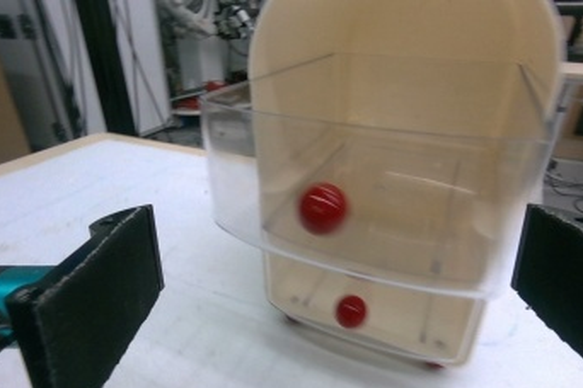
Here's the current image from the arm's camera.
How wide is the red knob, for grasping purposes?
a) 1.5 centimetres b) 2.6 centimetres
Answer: a
